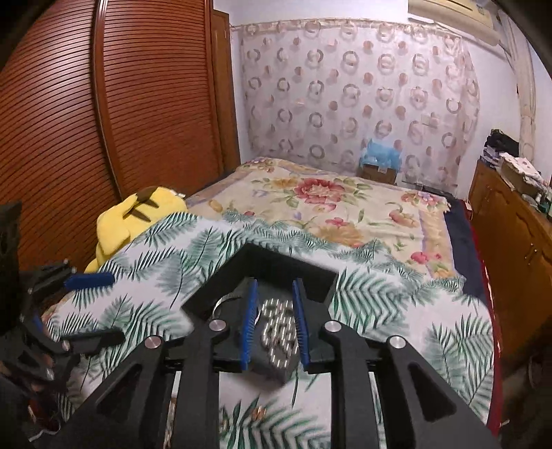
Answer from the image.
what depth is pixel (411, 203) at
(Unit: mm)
The camera is 987 millimeters from pixel (411, 203).
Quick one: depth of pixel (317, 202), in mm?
The depth is 1038 millimeters.
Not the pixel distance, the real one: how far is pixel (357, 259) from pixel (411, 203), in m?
It comes to 0.626 meters.
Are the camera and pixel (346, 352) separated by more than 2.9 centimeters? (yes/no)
Yes
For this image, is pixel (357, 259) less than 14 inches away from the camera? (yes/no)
No
